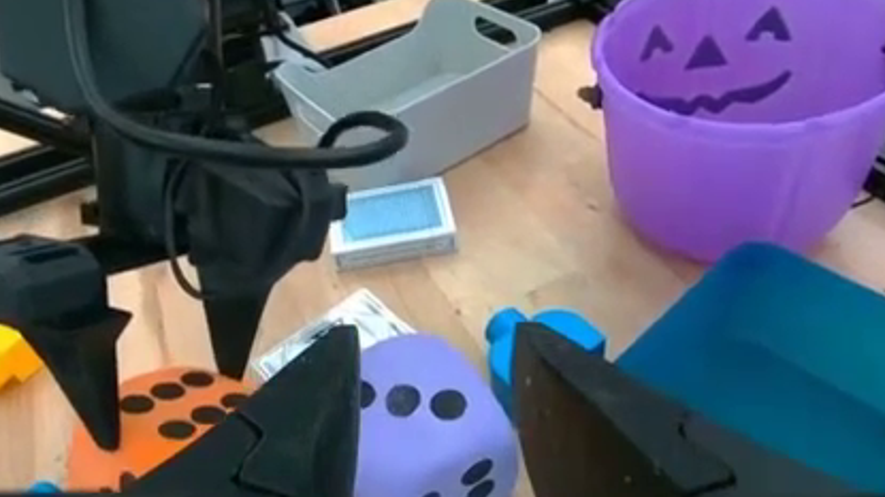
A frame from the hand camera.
Forward distance along the tool axis, fingertips to the purple die?
1: 1073 mm
2: 564 mm
3: 296 mm
4: 156 mm
-> 4
Find the gripper-frame vertical offset from the pointing axis to the purple die.
1: down by 136 mm
2: up by 136 mm
-> 1
Side offset from my fingertips to the teal bin at (862, 387)?
1: left by 253 mm
2: right by 253 mm
-> 2
Is the purple die leftward or rightward of the gripper?
1: right
2: left
-> 1
Need depth of the teal bin at (862, 387) from the camera.
1: 790 mm
2: 361 mm
3: 3778 mm
4: 1728 mm
-> 2
In the gripper's frame of reference, is the teal bin at (862, 387) up or down from the jaws' axis, and how much?
1: down by 148 mm
2: up by 148 mm
-> 1
